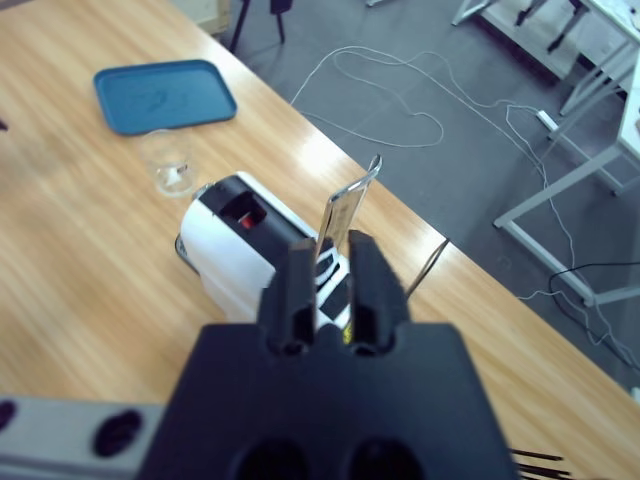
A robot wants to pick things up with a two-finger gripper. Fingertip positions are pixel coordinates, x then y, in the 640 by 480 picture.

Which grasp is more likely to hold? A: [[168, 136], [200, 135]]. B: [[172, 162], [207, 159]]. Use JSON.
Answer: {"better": "B", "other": "slips"}

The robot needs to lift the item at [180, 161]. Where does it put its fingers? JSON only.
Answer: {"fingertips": [[172, 156], [209, 160]]}

